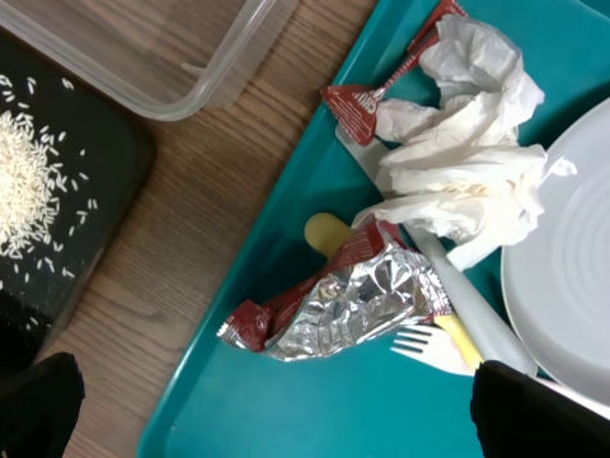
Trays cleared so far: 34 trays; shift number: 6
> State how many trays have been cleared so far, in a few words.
34 trays
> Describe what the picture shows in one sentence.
A teal tray holding crumpled white tissue, torn wrappers, plastic cutlery and a pale plate sits on a wood-grain surface, beside a clear plastic container and a black tray with white rice-like grains.
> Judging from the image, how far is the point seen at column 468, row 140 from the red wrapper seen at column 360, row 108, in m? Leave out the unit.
0.053
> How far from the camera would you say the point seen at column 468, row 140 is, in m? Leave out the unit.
0.193
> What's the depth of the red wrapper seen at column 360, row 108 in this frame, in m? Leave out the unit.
0.208
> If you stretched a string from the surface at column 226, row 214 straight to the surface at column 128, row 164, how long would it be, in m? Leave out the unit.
0.067
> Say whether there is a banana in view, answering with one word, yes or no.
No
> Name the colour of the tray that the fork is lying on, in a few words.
Teal
